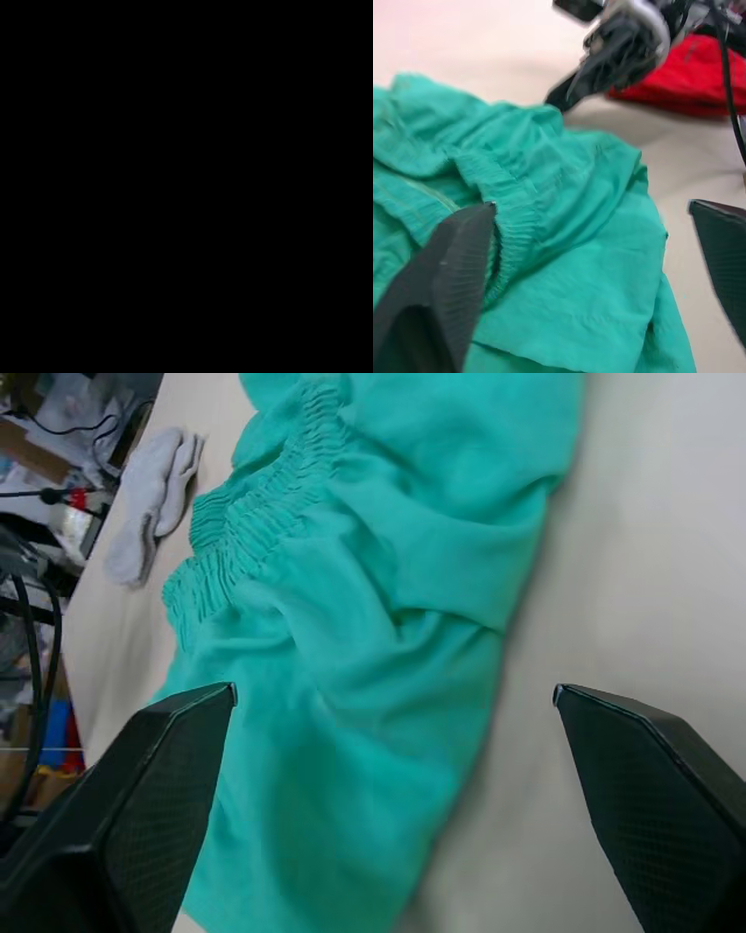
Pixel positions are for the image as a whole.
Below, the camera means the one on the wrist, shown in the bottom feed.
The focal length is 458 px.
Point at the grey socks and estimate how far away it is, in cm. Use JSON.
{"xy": [158, 490], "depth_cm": 43.9}
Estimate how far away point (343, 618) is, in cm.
11.6
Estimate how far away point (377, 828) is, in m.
0.110
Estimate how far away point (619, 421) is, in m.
0.117
